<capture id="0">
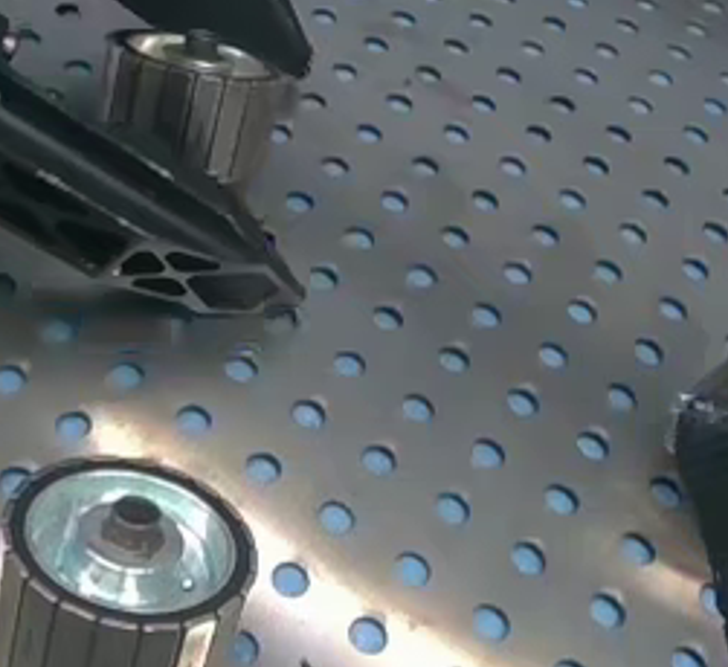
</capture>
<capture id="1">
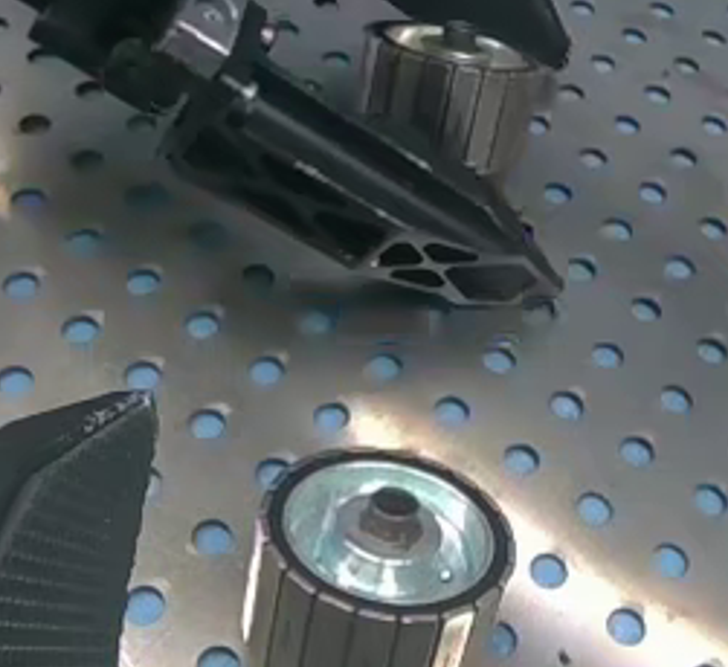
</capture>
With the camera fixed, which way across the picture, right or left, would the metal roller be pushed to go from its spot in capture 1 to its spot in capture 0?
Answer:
Left
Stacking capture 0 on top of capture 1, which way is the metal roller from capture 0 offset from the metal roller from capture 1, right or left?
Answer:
Left
